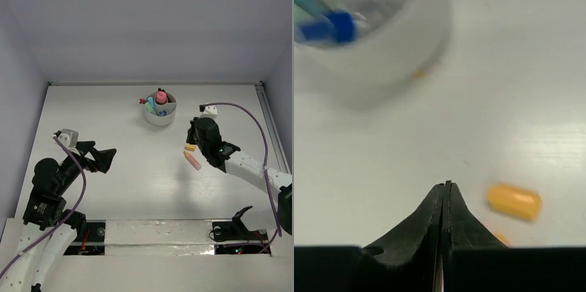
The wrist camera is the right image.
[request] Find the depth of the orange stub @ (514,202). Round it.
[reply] About 11 inches.
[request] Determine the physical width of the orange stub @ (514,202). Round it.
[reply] About 1 inch.
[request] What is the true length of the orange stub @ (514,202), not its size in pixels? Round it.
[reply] About 2 inches.
